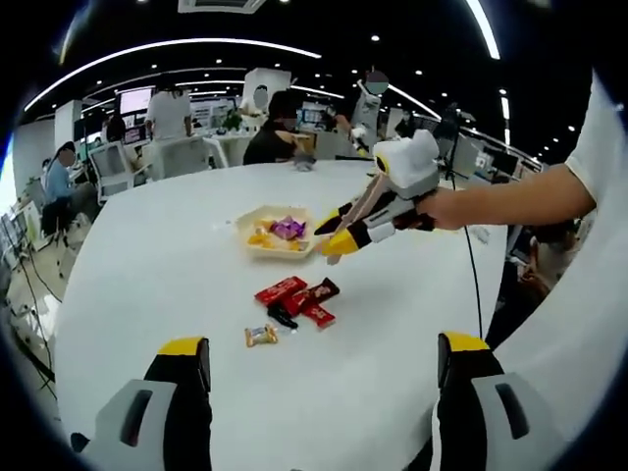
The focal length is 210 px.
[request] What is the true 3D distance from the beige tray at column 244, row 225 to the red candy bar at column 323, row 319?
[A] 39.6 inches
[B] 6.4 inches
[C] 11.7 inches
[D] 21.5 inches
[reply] C
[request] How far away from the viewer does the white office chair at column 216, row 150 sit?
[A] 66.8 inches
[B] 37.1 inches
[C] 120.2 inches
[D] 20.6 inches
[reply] B
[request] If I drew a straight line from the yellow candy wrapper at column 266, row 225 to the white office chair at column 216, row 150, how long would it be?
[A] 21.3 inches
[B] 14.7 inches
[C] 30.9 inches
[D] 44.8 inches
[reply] C
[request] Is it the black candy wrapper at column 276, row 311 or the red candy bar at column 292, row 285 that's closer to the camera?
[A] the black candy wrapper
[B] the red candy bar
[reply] A
